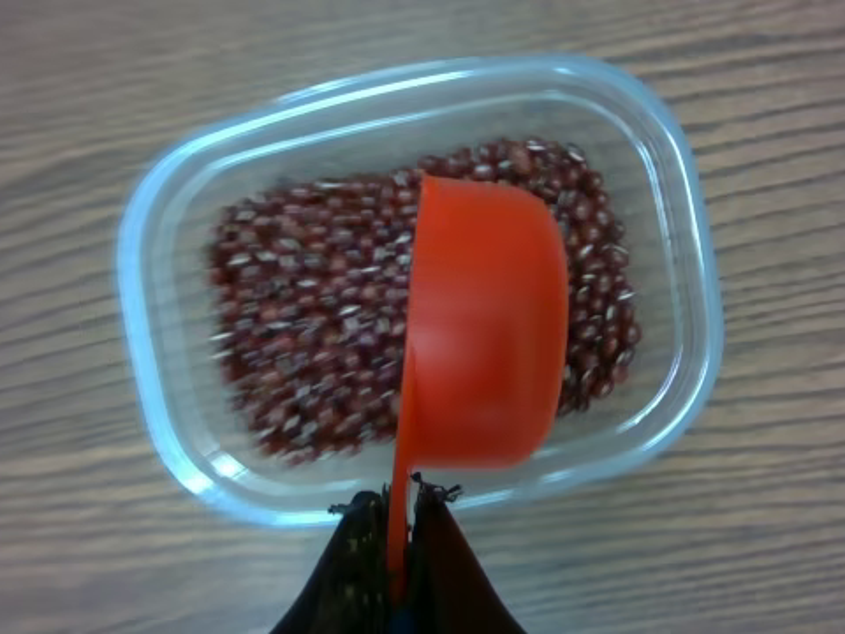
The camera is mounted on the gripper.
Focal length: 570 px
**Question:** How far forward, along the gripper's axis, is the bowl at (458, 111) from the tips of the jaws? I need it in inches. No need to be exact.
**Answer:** ~6 inches

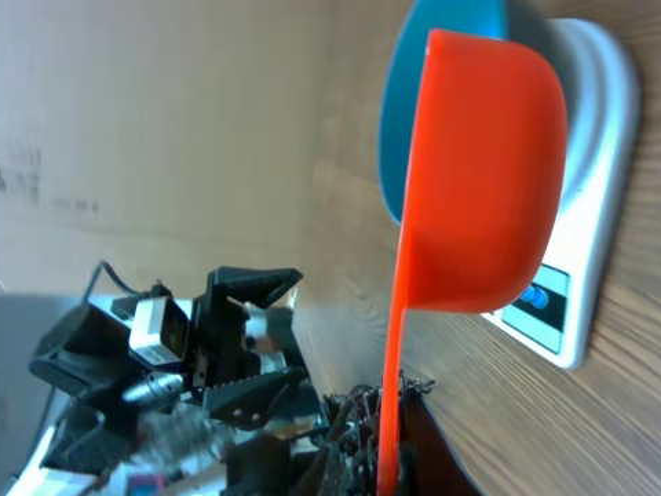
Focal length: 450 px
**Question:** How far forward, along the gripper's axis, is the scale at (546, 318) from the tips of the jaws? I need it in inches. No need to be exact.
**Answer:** ~7 inches

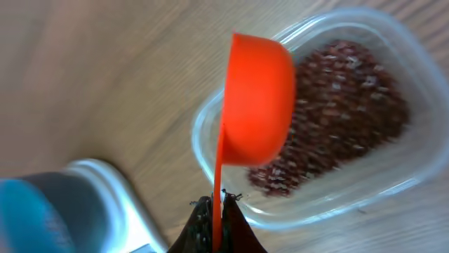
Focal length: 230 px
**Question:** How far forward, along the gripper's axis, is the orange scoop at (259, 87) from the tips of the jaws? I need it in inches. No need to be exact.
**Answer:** ~1 inch

